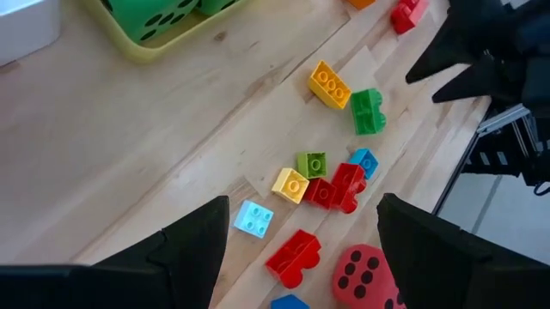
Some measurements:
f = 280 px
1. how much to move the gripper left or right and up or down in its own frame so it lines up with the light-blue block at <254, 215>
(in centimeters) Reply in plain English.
The alignment correction needed for the light-blue block at <254, 215> in the gripper's frame is 3.5 cm to the left and 10.8 cm down.
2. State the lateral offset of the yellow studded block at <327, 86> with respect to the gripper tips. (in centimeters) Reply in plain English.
The off-center distance of the yellow studded block at <327, 86> from the gripper centerline is 5.3 cm to the right.
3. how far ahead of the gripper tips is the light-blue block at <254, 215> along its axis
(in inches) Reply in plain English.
To be level with the light-blue block at <254, 215>, the gripper must still advance 6.6 in.
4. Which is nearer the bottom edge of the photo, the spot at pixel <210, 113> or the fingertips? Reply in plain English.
The fingertips are closer to the bottom edge than the spot at pixel <210, 113>.
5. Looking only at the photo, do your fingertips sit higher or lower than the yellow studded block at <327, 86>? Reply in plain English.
The fingertips are lower in the photo.
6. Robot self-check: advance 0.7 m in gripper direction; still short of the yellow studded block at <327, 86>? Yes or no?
No.
